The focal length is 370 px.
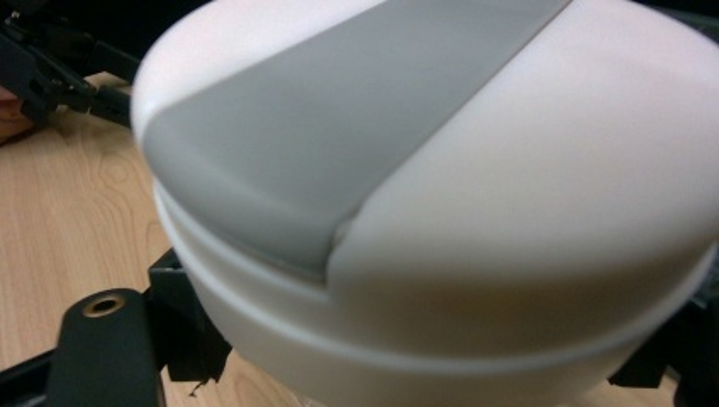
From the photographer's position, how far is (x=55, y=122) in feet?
1.021

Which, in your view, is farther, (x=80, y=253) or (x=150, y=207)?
(x=150, y=207)

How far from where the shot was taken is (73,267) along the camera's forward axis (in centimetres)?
20.3

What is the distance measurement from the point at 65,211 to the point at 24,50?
10.7 cm

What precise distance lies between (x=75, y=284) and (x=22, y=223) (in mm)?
74

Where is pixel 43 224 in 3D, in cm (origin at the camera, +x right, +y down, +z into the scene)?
(-19.6, 1.3, 22.7)

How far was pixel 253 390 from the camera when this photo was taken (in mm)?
154

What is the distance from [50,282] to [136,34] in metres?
0.276

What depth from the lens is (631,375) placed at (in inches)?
2.95

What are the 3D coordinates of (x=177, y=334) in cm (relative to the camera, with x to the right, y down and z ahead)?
(-3.7, 2.7, 7.5)

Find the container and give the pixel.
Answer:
[441, 185]

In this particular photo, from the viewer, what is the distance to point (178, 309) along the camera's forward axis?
0.074 metres

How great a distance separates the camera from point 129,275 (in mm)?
198

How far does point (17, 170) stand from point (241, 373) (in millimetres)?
246

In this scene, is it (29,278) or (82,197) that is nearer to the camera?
(29,278)

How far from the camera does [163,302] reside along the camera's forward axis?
7.4 cm

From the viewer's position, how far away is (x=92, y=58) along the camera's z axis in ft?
1.093
